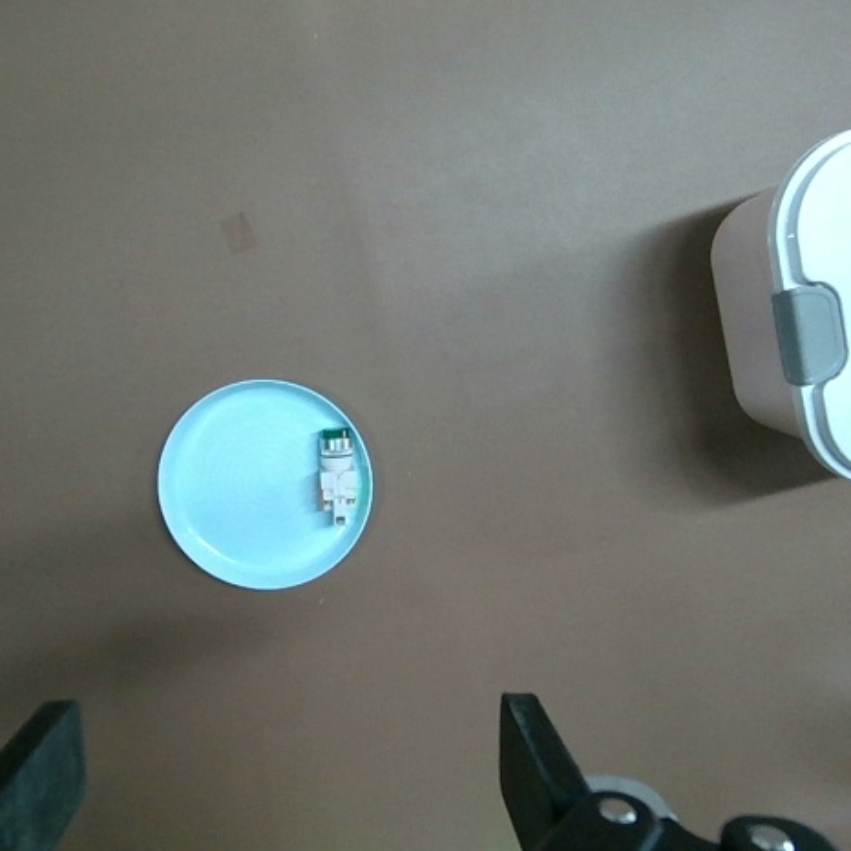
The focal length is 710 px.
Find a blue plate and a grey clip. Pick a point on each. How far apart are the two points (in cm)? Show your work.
Blue plate: at (238, 461), depth ≈ 62.0 cm
Grey clip: at (806, 311), depth ≈ 45.4 cm
Offset across the image ≈ 40.4 cm
Depth offset = 62.0 - 45.4 = 16.6 cm
Straight-line distance = √(offset across the image² + depth offset²) = √(40.4² + 16.6²) = 43.7 cm
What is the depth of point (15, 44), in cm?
56.8
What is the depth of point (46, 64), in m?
0.57
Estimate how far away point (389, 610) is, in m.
0.64
